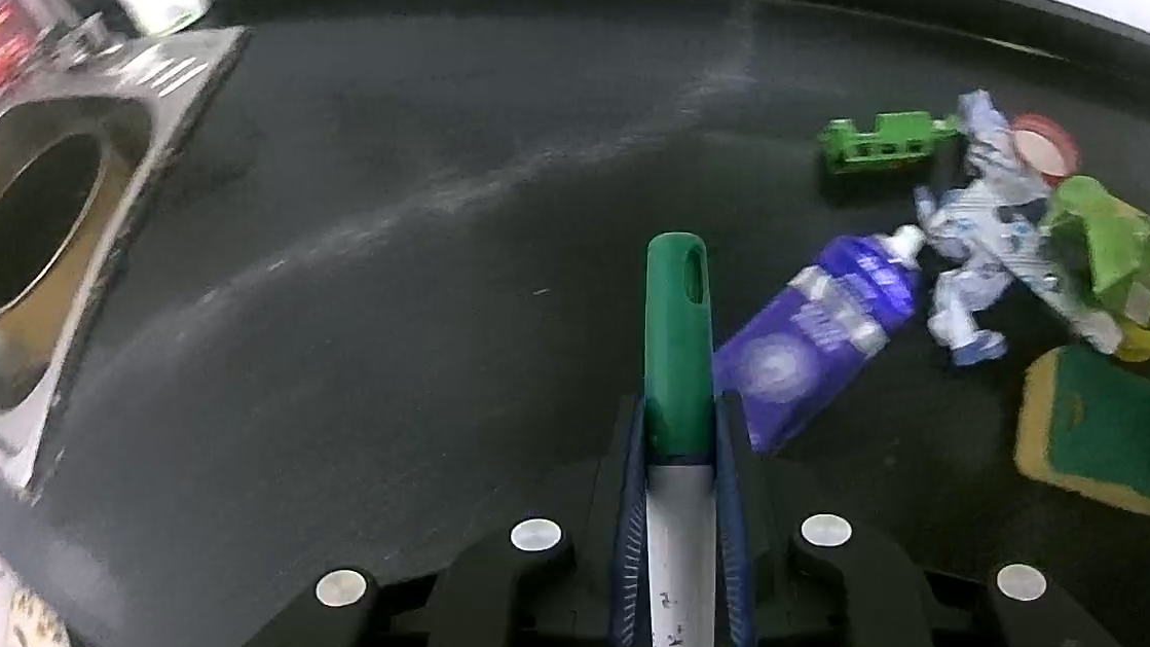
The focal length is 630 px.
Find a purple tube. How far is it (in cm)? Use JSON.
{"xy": [819, 330], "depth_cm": 28.3}
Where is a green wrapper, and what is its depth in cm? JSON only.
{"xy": [1107, 232], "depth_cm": 23.5}
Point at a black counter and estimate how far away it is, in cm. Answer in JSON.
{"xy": [382, 227], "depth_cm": 32.2}
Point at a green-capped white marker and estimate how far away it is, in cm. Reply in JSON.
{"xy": [677, 351], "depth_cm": 12.0}
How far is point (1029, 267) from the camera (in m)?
0.268
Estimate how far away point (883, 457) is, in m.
0.264
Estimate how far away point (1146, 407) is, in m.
0.242
